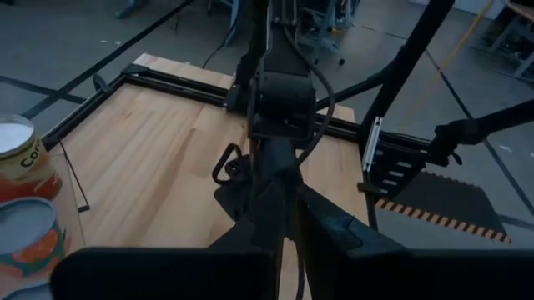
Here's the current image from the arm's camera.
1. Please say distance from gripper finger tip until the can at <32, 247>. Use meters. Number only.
0.295
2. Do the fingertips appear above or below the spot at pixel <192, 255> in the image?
above
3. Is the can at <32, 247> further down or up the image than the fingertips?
down
